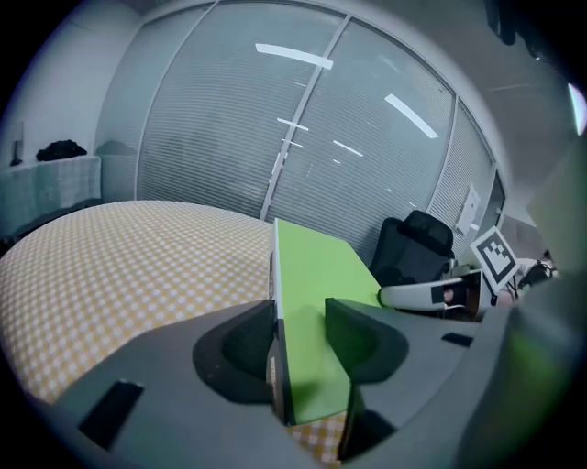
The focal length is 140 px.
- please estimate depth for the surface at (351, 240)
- Roughly 89.3 cm
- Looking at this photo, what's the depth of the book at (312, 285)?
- Roughly 12.2 cm
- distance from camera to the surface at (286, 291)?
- Roughly 11.0 cm
